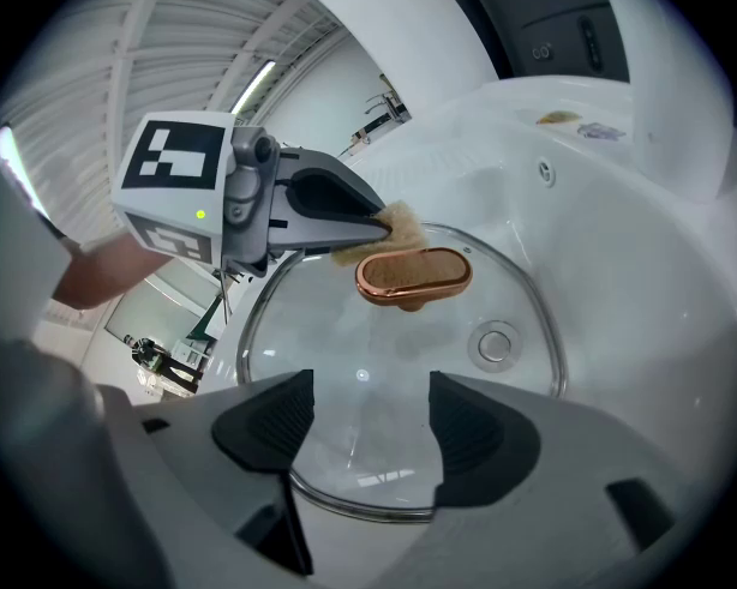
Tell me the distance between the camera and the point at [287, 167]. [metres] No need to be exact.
0.12 metres
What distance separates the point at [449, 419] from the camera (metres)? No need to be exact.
0.07 metres
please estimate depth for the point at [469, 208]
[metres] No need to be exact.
0.23 metres
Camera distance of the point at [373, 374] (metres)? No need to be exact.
0.23 metres
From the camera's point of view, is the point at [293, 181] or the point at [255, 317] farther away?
the point at [255, 317]
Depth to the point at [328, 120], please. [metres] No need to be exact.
2.62 metres
